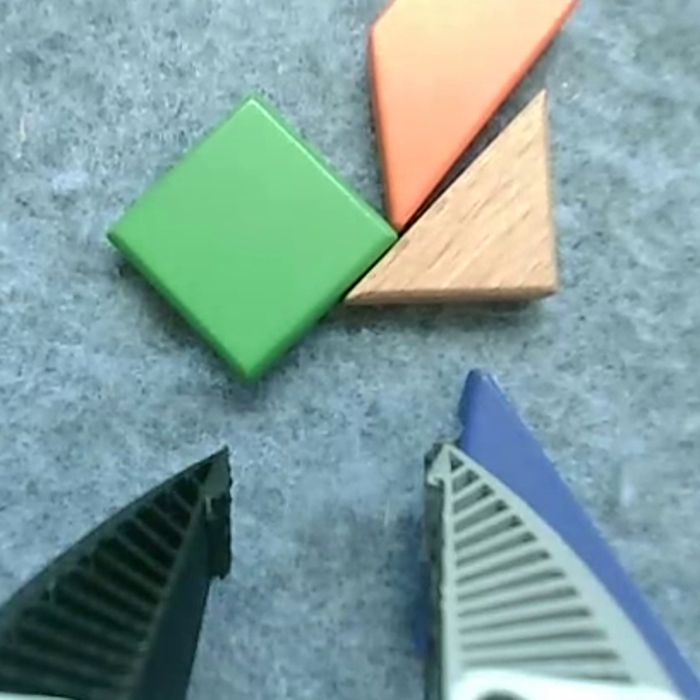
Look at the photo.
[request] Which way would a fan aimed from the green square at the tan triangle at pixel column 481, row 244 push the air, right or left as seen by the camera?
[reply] right
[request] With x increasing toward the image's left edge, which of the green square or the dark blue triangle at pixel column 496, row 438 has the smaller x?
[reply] the dark blue triangle
